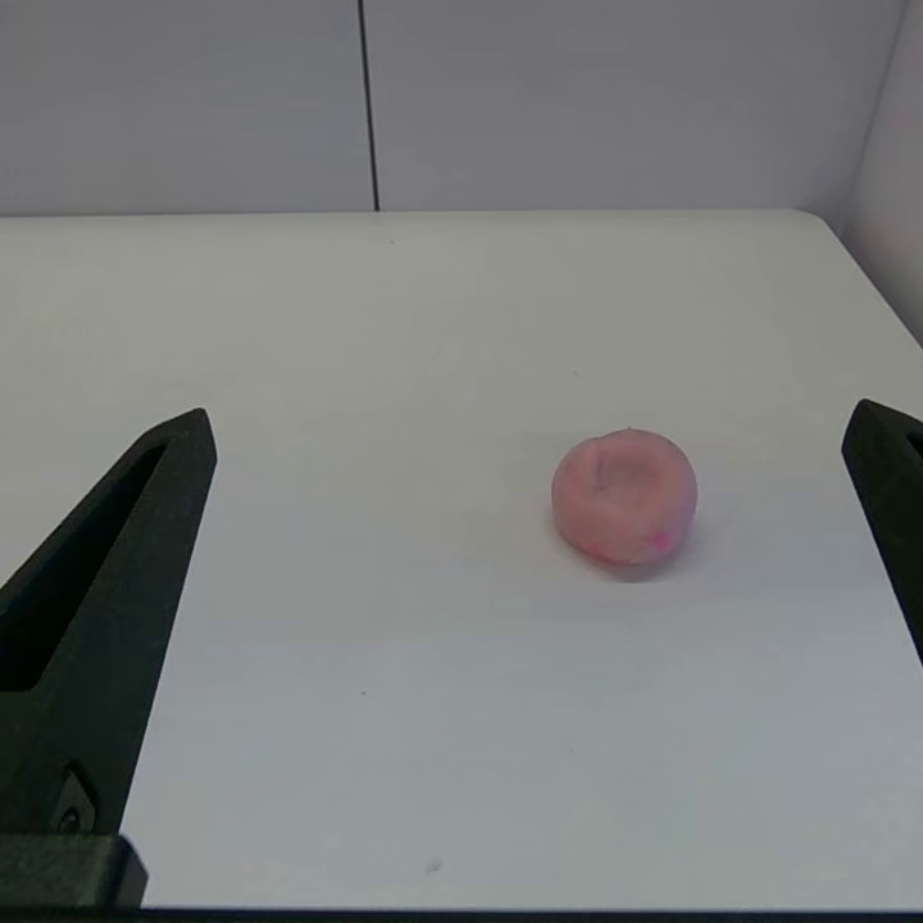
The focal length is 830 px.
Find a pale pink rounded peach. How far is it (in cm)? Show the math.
Position in the image: (623, 478)
Endpoints: (551, 496), (696, 496)
Apparent size = 696 - 551 = 145 px
Physical size: about 5.8 cm
Depth = focal length * physical size / apparent size = 830 * 5.8 / 145 = 33.2 cm
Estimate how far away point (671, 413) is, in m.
0.431
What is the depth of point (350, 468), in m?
0.402
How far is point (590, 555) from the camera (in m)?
0.349
